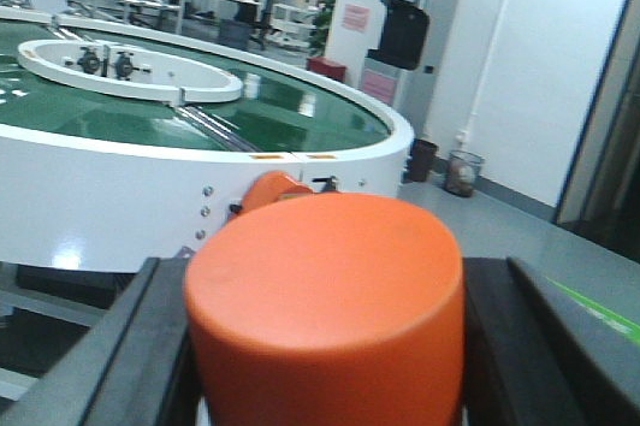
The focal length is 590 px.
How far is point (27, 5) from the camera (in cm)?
289.4
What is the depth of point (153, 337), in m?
0.09
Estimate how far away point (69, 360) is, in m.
0.08
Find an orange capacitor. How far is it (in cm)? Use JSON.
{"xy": [326, 299], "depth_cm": 7.9}
